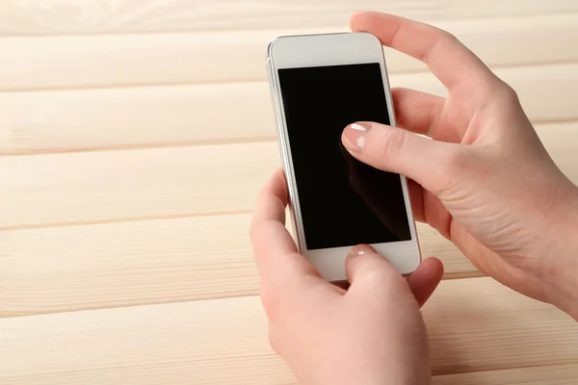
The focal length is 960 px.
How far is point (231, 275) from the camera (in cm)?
49.4
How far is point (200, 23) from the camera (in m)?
0.59
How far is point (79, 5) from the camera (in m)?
0.58
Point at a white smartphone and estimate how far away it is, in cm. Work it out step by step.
Position in the image: (323, 160)
Edges: (313, 35), (344, 279)
Size in the image = sqrt((344 - 313)^2 + (279 - 35)^2) = 246 px
Physical size ≈ 12.2 cm
Depth = focal length * physical size / size in the image = 960 * 12.2 / 246 = 47.6 cm
